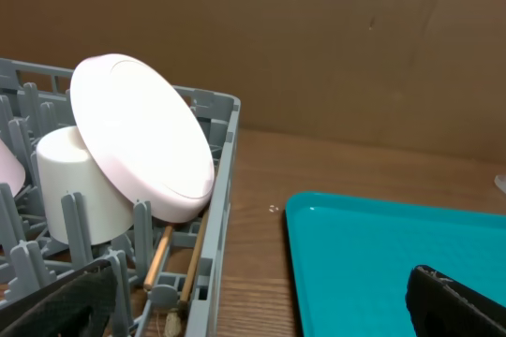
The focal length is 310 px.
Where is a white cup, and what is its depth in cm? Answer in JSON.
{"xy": [71, 174], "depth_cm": 22.3}
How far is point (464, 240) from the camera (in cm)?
40.9
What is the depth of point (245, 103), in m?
0.592
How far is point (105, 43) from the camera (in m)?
0.527
